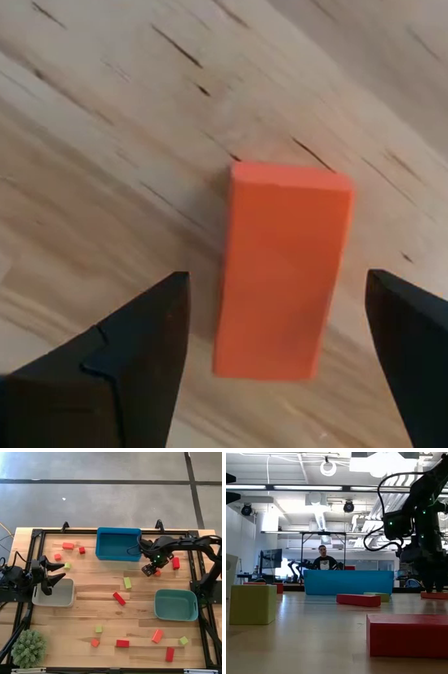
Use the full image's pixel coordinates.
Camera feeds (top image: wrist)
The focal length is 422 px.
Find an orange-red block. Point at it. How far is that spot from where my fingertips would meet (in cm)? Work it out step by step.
Where the fingertips would meet: pixel (282, 287), depth: about 10.9 cm
Orange-red block: pixel (281, 269), depth: about 10.4 cm
Ahead = object depth - fingertip depth = 10.4 - 10.9 = -0.5 cm
Right of the fingertips: about -0.1 cm
Down from the fingertips: about -0.5 cm
Total distance = sqrt(ahead^2 + right^2 + down^2) = sqrt((-0.5)^2 + (-0.1)^2 + (-0.5)^2) = 0.7 cm
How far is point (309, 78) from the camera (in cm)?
10.1
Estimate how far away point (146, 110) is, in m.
0.104
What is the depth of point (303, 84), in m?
0.102
